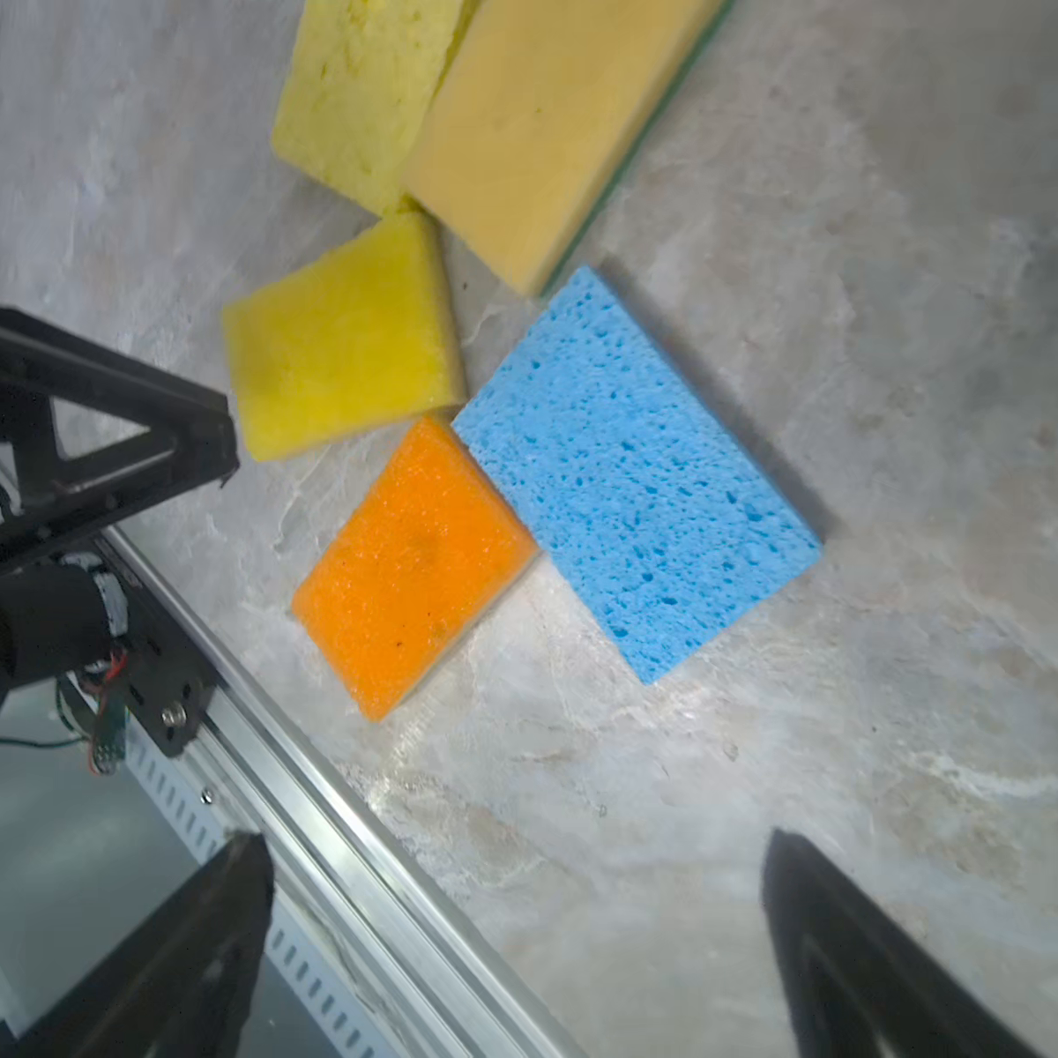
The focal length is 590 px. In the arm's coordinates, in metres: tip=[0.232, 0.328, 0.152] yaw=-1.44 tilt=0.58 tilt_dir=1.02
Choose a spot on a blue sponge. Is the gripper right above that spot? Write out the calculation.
Blue sponge: pixel (670, 534)
Spot straight below the gripper: (674, 644)
Gap right in the image ≈ -0.002 m
Gap up in the image ≈ 0.036 m
Image right, in the arm's axes = (cos(yaw), sin(yaw)) = (cos(-1.44), sin(-1.44)) = (0.130, -0.991)
Image up, in the arm's axes = (-sin(yaw), cos(yaw)) = (0.991, 0.130)
Move = gap right × image right + gap up × image up = -0.002 × (0.130, -0.991) + 0.036 × (0.991, 0.130) = (0.035, 0.007) m
Target = tip + move = (0.232, 0.328) + (0.035, 0.007) = (0.267, 0.335) m
Distance to move = √(0.035² + 0.007²) = 0.036 m
Lined up (within 0.02 m)? 0.036 ≥ 0.02, so no
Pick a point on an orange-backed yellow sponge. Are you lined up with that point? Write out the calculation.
Orange-backed yellow sponge: pixel (435, 545)
Spot straight below the gripper: (674, 644)
Gap right in the image ≈ -0.094 m
Gap up in the image ≈ 0.028 m
Image right, in the arm's axes = (cos(yaw), sin(yaw)) = (cos(-1.44), sin(-1.44)) = (0.130, -0.991)
Image up, in the arm's axes = (-sin(yaw), cos(yaw)) = (0.991, 0.130)
Move = gap right × image right + gap up × image up = -0.094 × (0.130, -0.991) + 0.028 × (0.991, 0.130) = (0.016, 0.097) m
Target = tip + move = (0.232, 0.328) + (0.016, 0.097) = (0.248, 0.425) m
Distance to move = √(0.016² + 0.097²) = 0.098 m
Lined up (within 0.02 m)? 0.098 ≥ 0.02, so no
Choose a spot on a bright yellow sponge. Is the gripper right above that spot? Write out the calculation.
Bright yellow sponge: pixel (341, 339)
Spot straight below the gripper: (674, 644)
Gap right in the image ≈ -0.137 m
Gap up in the image ≈ 0.106 m
Image right, in the arm's axes = (cos(yaw), sin(yaw)) = (cos(-1.44), sin(-1.44)) = (0.130, -0.991)
Image up, in the arm's axes = (-sin(yaw), cos(yaw)) = (0.991, 0.130)
Move = gap right × image right + gap up × image up = -0.137 × (0.130, -0.991) + 0.106 × (0.991, 0.130) = (0.087, 0.150) m
Target = tip + move = (0.232, 0.328) + (0.087, 0.150) = (0.319, 0.478) m
Distance to move = √(0.087² + 0.150²) = 0.173 m
Lined up (within 0.02 m)? 0.173 ≥ 0.02, so no
